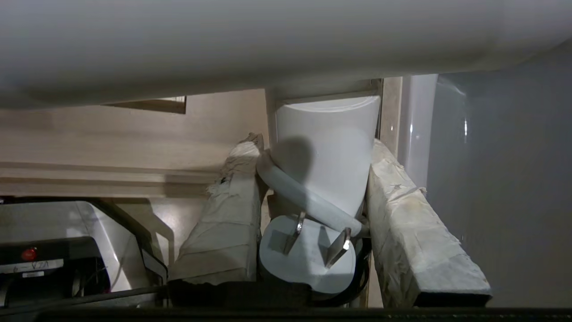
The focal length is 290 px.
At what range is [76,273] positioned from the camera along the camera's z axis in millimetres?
806

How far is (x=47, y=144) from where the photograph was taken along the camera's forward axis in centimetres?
61.8

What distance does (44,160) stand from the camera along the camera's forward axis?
62.0 cm

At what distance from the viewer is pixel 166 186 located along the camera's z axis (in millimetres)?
695

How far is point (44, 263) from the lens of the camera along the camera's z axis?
2.518 ft

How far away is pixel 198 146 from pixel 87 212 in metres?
0.396

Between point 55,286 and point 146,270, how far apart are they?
229 millimetres

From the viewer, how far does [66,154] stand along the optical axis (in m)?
0.634

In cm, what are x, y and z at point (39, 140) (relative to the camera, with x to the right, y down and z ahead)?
(-53.7, -5.1, 61.1)

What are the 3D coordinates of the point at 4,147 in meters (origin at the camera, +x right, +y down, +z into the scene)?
(-0.596, -0.034, 0.594)

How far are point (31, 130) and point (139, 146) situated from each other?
0.208 m

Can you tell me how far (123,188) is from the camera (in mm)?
642

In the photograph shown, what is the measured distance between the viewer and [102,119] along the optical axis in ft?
2.126

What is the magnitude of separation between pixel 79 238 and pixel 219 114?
1.763 ft

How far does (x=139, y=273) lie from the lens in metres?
0.910

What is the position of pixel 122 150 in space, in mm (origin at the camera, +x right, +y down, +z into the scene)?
(-392, -32, 671)

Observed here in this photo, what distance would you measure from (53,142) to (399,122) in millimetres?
737

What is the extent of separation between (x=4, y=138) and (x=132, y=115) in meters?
0.246
